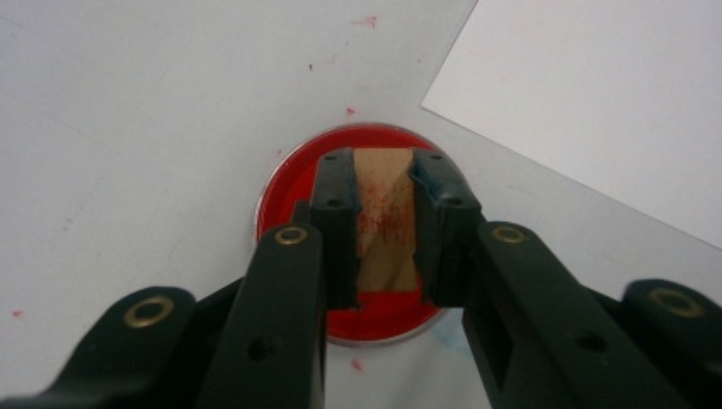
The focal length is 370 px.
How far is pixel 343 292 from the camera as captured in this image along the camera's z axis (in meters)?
0.09

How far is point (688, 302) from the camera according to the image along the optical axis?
0.06 m

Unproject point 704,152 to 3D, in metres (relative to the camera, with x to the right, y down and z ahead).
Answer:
(0.130, -0.020, 0.139)

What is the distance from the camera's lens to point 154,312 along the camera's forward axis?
0.198 ft

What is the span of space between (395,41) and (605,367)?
146mm

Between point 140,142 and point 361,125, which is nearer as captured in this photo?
point 361,125

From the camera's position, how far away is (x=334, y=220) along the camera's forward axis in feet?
0.27

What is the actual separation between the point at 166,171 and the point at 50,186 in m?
0.05

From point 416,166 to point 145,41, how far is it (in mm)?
147

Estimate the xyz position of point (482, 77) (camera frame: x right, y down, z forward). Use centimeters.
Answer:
(5.0, -5.3, 15.3)

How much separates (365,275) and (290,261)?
0.124 ft

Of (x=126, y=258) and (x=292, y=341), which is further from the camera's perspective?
(x=126, y=258)

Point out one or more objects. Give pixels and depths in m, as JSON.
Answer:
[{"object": "tan wooden block", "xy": [385, 213], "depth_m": 0.105}, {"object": "round red ink dish", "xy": [285, 200], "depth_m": 0.136}]

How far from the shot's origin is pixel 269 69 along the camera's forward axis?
162 mm

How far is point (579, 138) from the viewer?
0.476 feet

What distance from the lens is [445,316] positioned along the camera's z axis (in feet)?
0.44

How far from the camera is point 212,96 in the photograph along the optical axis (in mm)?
162

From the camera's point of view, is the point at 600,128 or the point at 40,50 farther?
the point at 40,50
